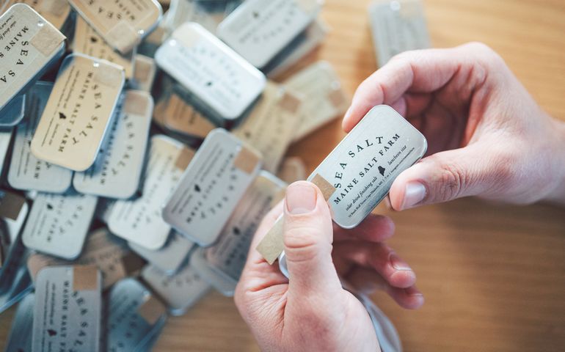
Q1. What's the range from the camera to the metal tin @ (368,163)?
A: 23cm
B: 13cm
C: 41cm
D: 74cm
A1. A

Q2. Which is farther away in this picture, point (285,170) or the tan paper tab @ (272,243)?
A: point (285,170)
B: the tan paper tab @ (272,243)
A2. A

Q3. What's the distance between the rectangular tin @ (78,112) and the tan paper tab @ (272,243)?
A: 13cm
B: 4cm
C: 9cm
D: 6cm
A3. A

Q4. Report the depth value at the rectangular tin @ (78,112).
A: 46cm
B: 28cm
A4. B

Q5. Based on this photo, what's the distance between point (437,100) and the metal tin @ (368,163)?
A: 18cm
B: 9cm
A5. B

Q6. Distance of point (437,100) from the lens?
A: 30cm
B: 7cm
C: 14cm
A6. A

